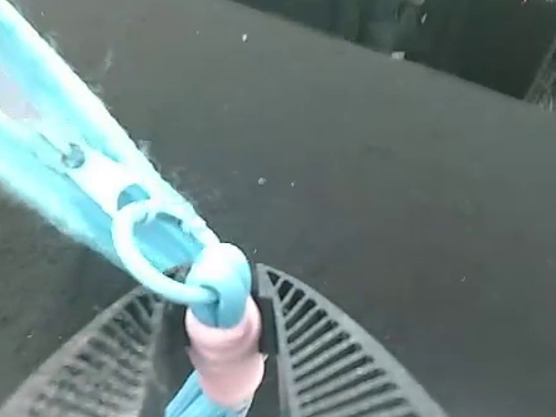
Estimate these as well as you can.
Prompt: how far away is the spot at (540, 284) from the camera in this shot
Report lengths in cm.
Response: ~32.1 centimetres

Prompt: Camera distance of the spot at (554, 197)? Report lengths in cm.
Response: ~36.6 centimetres

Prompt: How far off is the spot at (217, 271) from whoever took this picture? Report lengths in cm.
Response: ~12.1 centimetres

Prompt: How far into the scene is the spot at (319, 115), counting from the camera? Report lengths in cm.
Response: ~39.9 centimetres

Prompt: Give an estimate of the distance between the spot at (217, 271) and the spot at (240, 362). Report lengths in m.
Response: ~0.023 metres

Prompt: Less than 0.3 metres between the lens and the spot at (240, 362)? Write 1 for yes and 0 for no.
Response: 1

